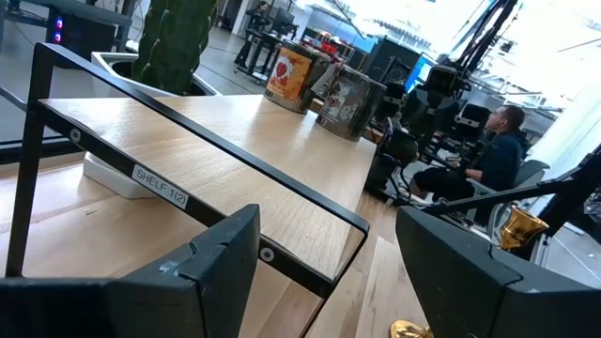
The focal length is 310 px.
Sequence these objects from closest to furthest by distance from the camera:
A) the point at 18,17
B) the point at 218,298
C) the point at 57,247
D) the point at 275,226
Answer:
the point at 218,298, the point at 275,226, the point at 57,247, the point at 18,17

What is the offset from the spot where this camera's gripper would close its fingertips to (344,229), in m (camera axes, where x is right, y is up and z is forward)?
(0.016, -0.018, 0.086)

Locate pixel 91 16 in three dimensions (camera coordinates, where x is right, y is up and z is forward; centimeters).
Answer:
(-162.0, 118.8, 230.3)

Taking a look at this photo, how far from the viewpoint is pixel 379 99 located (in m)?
0.459

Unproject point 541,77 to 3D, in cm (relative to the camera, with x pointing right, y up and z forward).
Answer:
(226.9, 89.5, 286.2)

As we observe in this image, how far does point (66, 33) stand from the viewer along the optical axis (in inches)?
90.87

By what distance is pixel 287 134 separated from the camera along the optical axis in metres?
0.344

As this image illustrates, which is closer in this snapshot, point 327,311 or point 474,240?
point 474,240

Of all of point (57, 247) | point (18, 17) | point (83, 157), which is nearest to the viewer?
point (57, 247)

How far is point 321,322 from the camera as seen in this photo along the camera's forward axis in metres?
0.318

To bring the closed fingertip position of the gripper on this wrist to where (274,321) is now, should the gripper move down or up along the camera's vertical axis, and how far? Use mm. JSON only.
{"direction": "down", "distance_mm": 127}

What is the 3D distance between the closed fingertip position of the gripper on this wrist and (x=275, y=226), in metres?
0.065

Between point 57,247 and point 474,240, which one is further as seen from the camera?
point 57,247

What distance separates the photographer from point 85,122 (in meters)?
0.180

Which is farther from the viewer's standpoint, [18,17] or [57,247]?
[18,17]

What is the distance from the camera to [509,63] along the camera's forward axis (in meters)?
2.922

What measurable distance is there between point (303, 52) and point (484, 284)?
0.421 meters

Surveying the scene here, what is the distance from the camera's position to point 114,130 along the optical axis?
0.186 meters

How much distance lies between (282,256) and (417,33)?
10.580ft

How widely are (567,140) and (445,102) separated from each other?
116.64 inches

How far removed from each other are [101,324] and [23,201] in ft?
0.708

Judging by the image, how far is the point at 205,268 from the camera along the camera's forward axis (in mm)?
62

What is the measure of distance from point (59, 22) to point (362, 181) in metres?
2.965

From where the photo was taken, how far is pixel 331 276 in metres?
0.148

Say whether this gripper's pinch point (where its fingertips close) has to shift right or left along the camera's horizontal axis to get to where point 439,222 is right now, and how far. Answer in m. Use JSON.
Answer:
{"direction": "right", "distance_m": 0.030}

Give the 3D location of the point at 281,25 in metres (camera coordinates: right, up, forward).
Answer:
(-0.224, 1.502, 3.124)

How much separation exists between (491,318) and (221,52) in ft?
11.056
